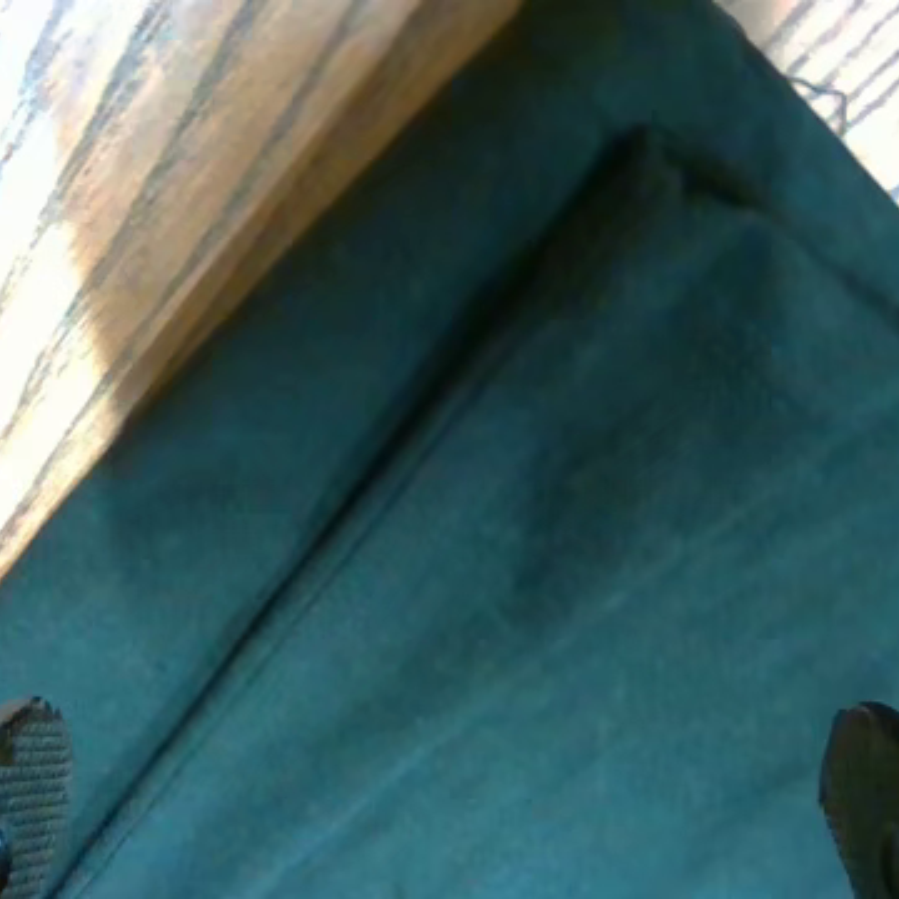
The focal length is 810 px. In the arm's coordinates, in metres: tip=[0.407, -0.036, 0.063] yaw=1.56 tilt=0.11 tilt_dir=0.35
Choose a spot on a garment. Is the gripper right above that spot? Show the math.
Garment: at (615, 475)
Where the gripper would land: (432, 449)
Offset right in the image ≈ 0.036 m
Offset up in the image ≈ -0.007 m
Image right, in the arm's axes = (cos(yaw), sin(yaw)) = (cos(1.56), sin(1.56)) = (0.011, 1.000)
Image up, in the arm's axes = (-sin(yaw), cos(yaw)) = (-1.000, 0.011)
Move = offset right × image right + offset up × image up = 0.036 × (0.011, 1.000) + (-0.007) × (-1.000, 0.011) = (0.007, 0.036) m
New position = tip + move = (0.407, -0.036) + (0.007, 0.036) = (0.414, 0.000) m
Length of the move = √(0.007² + 0.036²) = 0.037 m
Lined up (within 0.02 m)? 0.037 ≥ 0.02, so no
